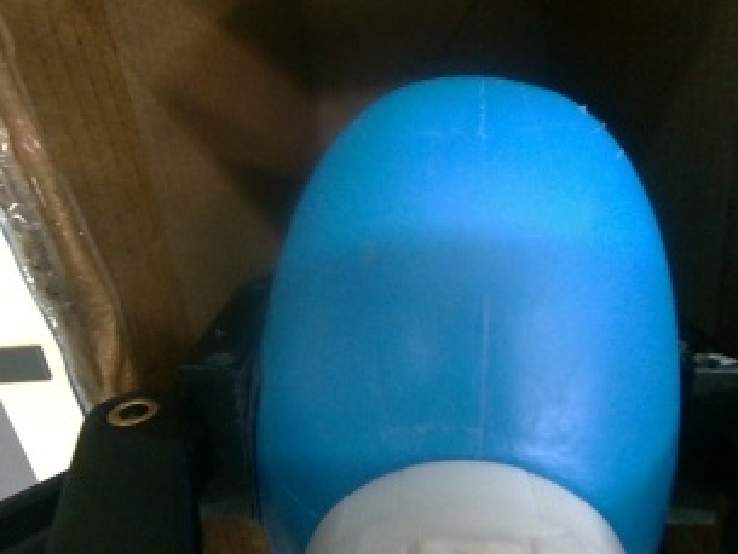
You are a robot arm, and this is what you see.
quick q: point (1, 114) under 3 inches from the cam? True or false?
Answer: True.
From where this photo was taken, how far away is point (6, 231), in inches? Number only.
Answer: 2.4
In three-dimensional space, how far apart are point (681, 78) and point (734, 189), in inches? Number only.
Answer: 1.1
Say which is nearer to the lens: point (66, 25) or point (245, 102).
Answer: point (66, 25)
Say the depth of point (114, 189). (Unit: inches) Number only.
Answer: 3.0
